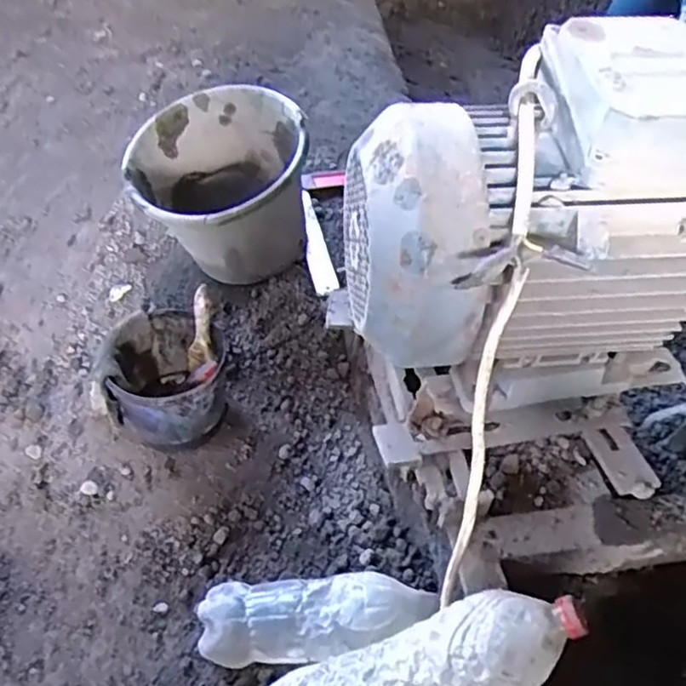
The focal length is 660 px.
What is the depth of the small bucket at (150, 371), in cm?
85.6
